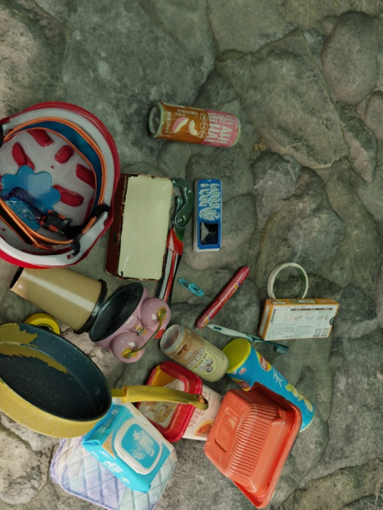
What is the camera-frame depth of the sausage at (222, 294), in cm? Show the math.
Opposite edges: (248, 266), (197, 328)
True size parallel to the image plane: about 14.3 cm
Size in pixels = sqrt((248 - 197)^2 + (328 - 266)^2) = 80 px
Focal length: about 650 px
Depth = focal length * true size / size in pixels = 650 * 14.3 / 80 = 116.2 cm
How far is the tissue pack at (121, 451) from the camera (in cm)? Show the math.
Opposite edges: (100, 419), (158, 471)
True size parallel to the image plane: about 12.0 cm
Size in pixels = sqrt((158 - 100)^2 + (471 - 419)^2) = 78 px
Depth = focal length * true size / size in pixels = 650 * 12.0 / 78 = 100.0 cm
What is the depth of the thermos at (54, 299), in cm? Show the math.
Opposite edges: (16, 272), (97, 312)
True size parallel to the image plane: about 13.7 cm
Size in pixels = sqrt((97 - 16)^2 + (312 - 272)^2) = 90 px
Depth = focal length * true size / size in pixels = 650 * 13.7 / 90 = 98.9 cm
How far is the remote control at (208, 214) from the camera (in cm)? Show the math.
Opposite edges: (208, 178), (208, 251)
True size parallel to the image plane: about 12.4 cm
Size in pixels = 251 - 178 = 73 px
Depth = focal length * true size / size in pixels = 650 * 12.4 / 73 = 110.4 cm
